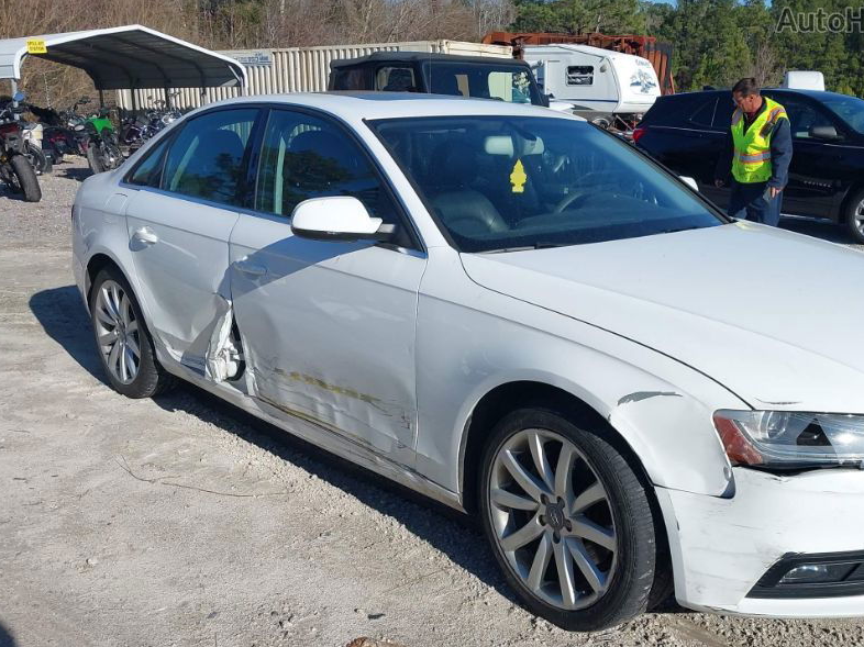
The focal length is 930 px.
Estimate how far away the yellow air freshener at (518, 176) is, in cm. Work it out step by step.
Opposite edges: (518, 159), (518, 193)
True size ≈ 14.0 cm
Apparent size = 193 - 159 = 34 px
Distance = focal length * true size / apparent size = 930 * 14.0 / 34 = 382.9 cm
